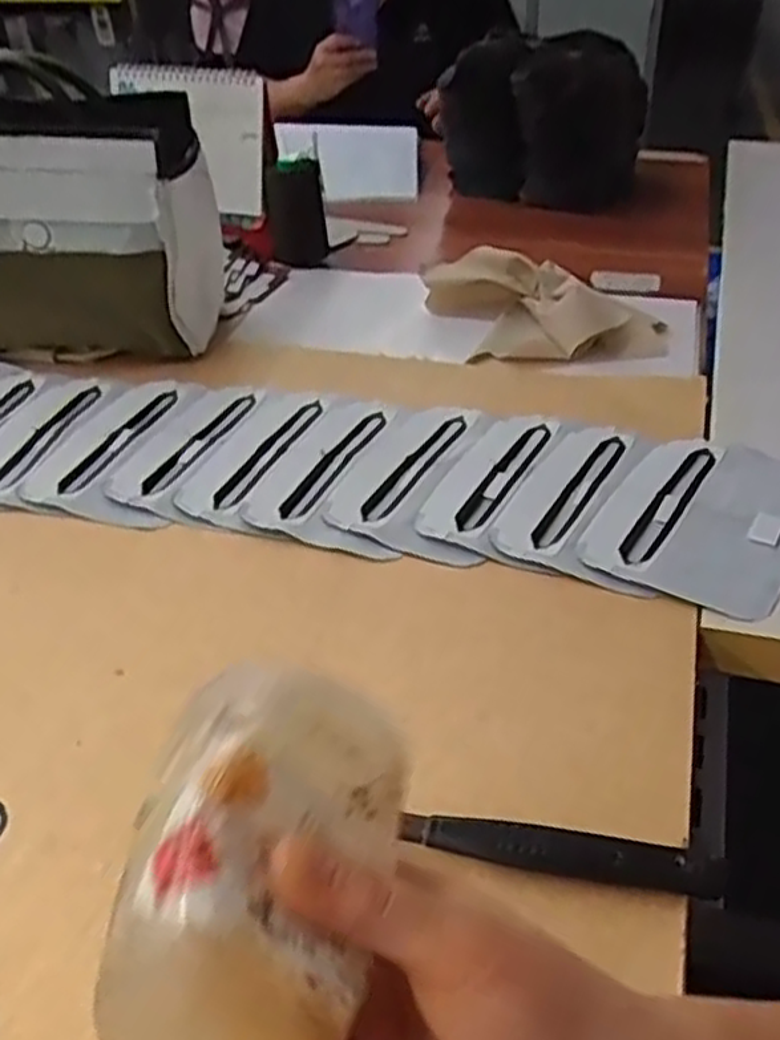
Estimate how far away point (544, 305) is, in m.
0.848
